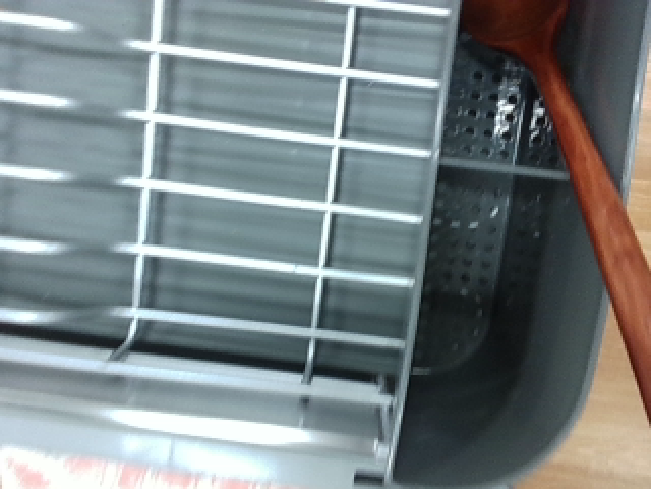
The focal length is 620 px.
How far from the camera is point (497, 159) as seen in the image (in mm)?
281

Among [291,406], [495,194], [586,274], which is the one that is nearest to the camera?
[586,274]

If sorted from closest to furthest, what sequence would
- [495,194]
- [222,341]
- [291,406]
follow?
[291,406], [495,194], [222,341]

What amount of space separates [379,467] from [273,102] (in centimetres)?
16.8

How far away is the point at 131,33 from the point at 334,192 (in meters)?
0.122

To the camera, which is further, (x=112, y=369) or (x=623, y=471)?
(x=623, y=471)

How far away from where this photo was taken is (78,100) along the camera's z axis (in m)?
0.300

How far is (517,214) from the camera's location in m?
0.274

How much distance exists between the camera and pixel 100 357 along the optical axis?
27.2cm

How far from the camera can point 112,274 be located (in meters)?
0.311

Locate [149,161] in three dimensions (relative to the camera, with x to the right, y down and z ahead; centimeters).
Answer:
(-8.6, -3.7, 28.8)

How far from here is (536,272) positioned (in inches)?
9.77

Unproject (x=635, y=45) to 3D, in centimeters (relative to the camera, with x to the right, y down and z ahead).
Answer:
(8.3, -5.5, 17.4)

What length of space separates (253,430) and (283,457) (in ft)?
0.049

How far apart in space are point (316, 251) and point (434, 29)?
0.116 m

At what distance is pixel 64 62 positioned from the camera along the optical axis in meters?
0.298

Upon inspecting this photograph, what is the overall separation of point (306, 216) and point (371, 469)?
12.3 centimetres

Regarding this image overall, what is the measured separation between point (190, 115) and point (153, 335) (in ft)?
0.358

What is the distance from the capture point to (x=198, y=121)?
0.288 m

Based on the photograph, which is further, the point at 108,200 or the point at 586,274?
the point at 108,200

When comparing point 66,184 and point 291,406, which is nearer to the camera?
point 291,406

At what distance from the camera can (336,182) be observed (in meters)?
0.297

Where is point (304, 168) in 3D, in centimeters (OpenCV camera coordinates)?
(-1.5, -3.6, 29.8)
